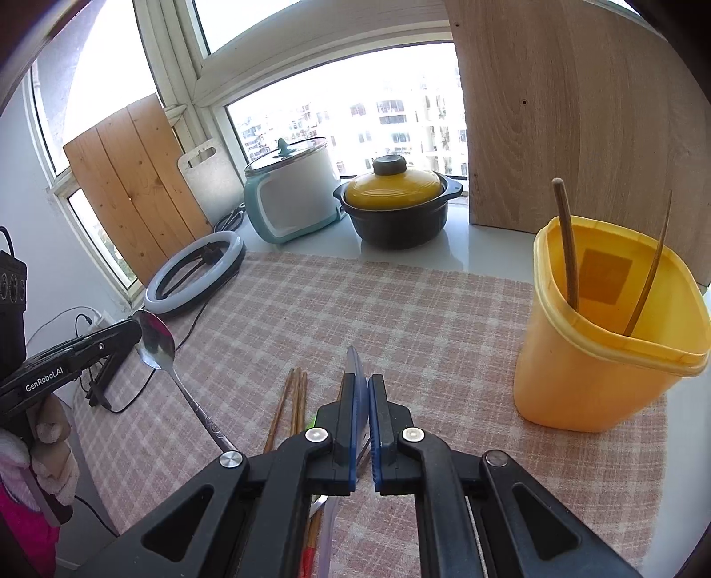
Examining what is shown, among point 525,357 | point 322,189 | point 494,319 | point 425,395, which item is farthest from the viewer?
point 322,189

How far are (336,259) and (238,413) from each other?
0.850 ft

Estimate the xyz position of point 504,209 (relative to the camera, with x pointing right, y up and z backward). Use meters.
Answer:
(0.228, 0.155, -0.361)

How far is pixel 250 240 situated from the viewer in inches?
21.31

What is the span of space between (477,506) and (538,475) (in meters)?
0.170

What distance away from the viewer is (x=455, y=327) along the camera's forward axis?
0.280 metres

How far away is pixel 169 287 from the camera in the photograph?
0.506 metres

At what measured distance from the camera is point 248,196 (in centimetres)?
39.3

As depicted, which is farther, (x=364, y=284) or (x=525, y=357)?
(x=364, y=284)

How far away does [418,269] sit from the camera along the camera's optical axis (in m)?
0.354

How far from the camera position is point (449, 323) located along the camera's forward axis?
0.286 m

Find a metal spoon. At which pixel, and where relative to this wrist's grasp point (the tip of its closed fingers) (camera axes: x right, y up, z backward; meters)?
[157,343], offset (-0.163, 0.009, -0.047)

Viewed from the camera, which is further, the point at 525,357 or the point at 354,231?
the point at 354,231

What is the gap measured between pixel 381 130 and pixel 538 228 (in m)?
0.362

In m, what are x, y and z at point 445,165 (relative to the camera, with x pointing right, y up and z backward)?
(0.177, 0.291, -0.480)

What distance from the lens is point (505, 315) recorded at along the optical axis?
0.273 metres

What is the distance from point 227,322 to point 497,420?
0.369 meters

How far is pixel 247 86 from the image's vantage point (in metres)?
0.431
